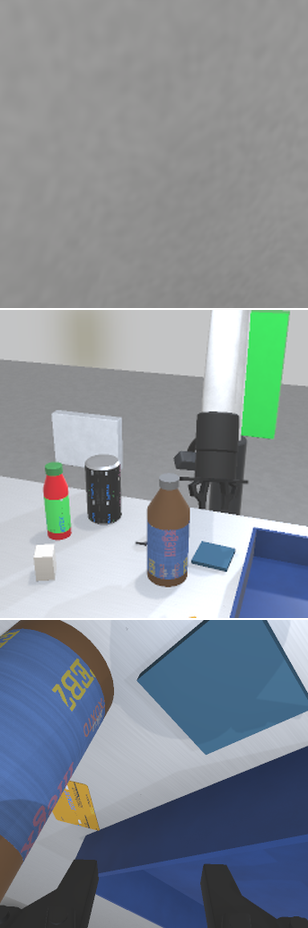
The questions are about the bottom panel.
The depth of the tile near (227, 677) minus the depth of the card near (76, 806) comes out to -14.8 centimetres.
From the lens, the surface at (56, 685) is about 12.2 centimetres away.
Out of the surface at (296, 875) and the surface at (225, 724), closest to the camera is the surface at (225, 724).
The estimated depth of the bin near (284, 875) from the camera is 27.6 centimetres.
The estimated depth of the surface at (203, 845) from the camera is 17.2 centimetres.
